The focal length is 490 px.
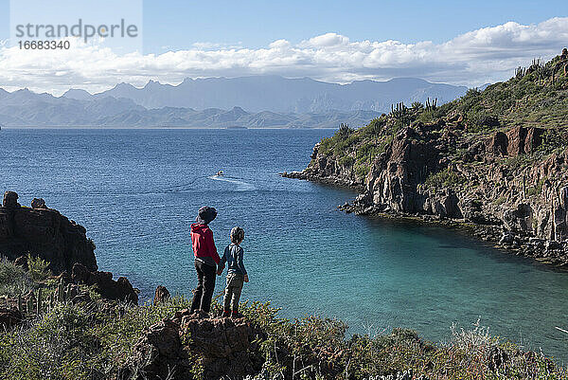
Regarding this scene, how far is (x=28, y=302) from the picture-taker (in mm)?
14047

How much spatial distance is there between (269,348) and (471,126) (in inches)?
2144

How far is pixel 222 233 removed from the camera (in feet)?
142

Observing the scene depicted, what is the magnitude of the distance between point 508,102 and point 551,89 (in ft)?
16.7

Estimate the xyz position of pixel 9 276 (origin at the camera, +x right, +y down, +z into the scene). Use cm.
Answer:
(-1126, 354, 2006)

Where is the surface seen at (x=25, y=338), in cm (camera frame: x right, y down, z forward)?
(-494, 284, 932)

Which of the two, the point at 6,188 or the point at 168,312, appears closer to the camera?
the point at 168,312

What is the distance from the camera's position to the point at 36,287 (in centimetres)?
1988

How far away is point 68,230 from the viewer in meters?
28.2

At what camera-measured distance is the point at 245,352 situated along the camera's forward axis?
8.72 meters

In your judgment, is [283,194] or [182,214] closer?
[182,214]

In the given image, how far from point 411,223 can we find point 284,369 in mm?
40671

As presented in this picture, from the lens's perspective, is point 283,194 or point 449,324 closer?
point 449,324

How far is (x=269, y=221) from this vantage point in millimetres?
48750

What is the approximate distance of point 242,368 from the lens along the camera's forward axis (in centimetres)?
866

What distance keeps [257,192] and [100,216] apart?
23445 mm

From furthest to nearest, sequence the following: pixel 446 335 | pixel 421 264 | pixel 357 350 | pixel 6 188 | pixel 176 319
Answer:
pixel 6 188 → pixel 421 264 → pixel 446 335 → pixel 357 350 → pixel 176 319

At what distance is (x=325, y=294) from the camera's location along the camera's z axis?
94.8 feet

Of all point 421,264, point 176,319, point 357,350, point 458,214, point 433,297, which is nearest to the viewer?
point 176,319

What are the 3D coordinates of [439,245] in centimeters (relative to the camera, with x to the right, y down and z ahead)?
(1249, 448, 3919)

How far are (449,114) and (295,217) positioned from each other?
106 feet

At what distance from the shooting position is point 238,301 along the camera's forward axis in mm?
9484

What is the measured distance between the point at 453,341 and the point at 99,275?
15.9 m
